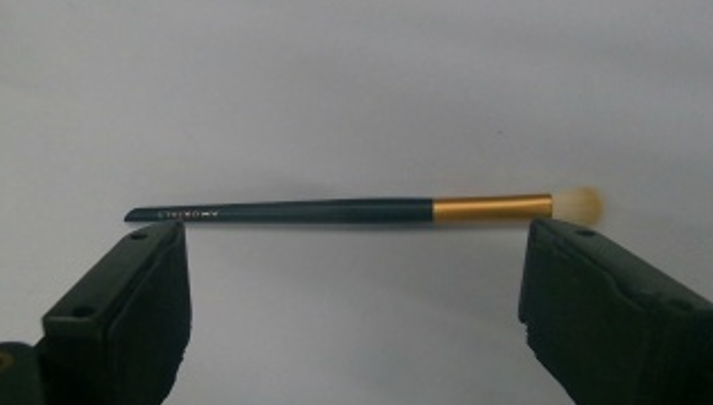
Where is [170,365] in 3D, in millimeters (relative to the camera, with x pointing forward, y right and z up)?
(75, -29, -26)

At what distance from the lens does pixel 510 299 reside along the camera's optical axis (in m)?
0.15

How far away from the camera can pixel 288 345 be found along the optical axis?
0.16 m

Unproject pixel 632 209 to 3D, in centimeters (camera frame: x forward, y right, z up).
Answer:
(15.5, 8.2, -0.2)

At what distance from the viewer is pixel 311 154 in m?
0.17

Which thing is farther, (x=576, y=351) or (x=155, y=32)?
(x=155, y=32)

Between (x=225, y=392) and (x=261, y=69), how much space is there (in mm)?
116

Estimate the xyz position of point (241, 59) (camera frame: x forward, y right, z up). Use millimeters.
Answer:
(183, -43, 53)

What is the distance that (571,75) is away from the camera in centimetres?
16.5

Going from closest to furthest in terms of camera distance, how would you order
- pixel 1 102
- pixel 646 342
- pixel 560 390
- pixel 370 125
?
pixel 646 342 < pixel 560 390 < pixel 370 125 < pixel 1 102

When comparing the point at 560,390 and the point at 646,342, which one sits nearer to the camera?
the point at 646,342

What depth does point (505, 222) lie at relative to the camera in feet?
0.52

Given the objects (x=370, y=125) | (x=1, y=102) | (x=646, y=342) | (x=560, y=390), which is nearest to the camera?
(x=646, y=342)

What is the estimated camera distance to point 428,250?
161 mm

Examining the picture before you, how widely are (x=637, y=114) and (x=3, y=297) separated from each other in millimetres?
233

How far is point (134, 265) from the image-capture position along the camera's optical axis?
0.07 m

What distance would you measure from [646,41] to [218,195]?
14.8 cm

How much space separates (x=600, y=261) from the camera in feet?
0.27

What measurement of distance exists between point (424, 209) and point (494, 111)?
0.134 feet

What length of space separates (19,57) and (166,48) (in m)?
0.07

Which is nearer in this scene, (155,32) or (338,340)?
(338,340)

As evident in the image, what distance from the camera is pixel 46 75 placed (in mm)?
194

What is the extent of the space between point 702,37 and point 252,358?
0.17 metres
